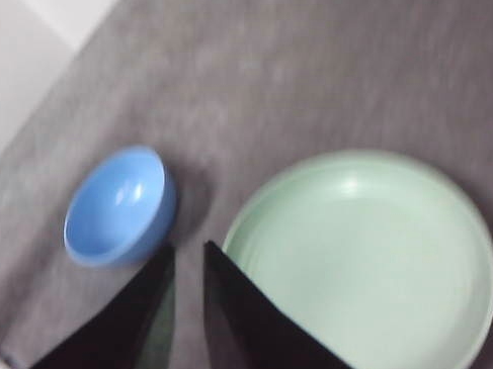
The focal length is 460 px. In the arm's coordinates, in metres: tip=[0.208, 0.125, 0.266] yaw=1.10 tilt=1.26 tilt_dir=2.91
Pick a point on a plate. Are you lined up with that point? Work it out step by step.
Plate: pixel (362, 266)
Where the gripper would land if lowered vertically: below the picture
Gap right in the picture ≈ -0.005 m
Gap up in the picture ≈ 0.120 m
Picture right, in the arm's axes = (cos(yaw), sin(yaw)) = (cos(1.10), sin(1.10)) = (0.454, 0.891)
Picture up, in the arm's axes = (-sin(yaw), cos(yaw)) = (-0.891, 0.454)
Move = gap right × picture right + gap up × picture up = -0.005 × (0.454, 0.891) + 0.120 × (-0.891, 0.454) = (-0.109, 0.050) m
Target = tip + move = (0.208, 0.125) + (-0.109, 0.050) = (0.099, 0.175) m
Distance to move = √((-0.109)² + 0.050²) = 0.120 m
Lined up (within 0.02 m)? 0.120 ≥ 0.02, so no
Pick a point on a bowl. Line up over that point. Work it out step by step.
Bowl: pixel (120, 206)
Where the gripper would land if lowered vertically: below the picture
Gap right in the picture ≈ -0.247 m
Gap up in the picture ≈ 0.273 m
Picture right, in the arm's axes = (cos(yaw), sin(yaw)) = (cos(1.10), sin(1.10)) = (0.454, 0.891)
Picture up, in the arm's axes = (-sin(yaw), cos(yaw)) = (-0.891, 0.454)
Move = gap right × picture right + gap up × picture up = -0.247 × (0.454, 0.891) + 0.273 × (-0.891, 0.454) = (-0.355, -0.096) m
Target = tip + move = (0.208, 0.125) + (-0.355, -0.096) = (-0.147, 0.029) m
Distance to move = √((-0.355)² + (-0.096)²) = 0.368 m
Lined up already (within 0.02 m)? 0.368 ≥ 0.02, so no
